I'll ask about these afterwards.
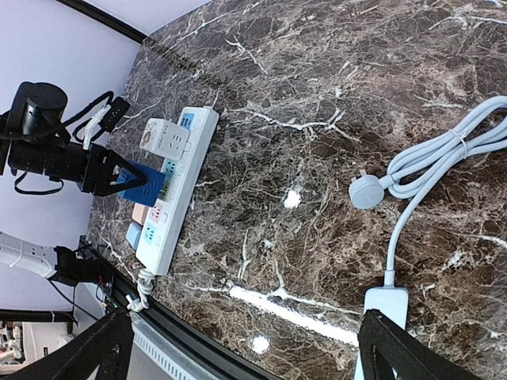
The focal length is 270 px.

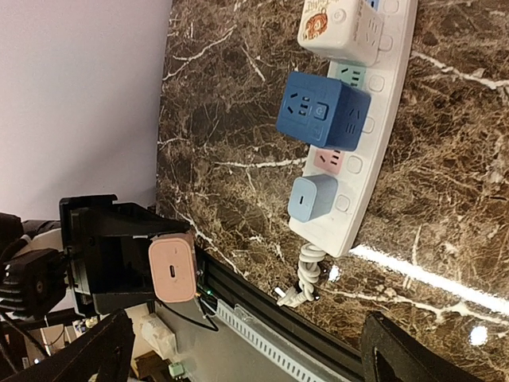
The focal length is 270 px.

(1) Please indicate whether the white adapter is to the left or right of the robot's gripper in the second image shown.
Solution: Right
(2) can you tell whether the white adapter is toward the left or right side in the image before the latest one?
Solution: Left
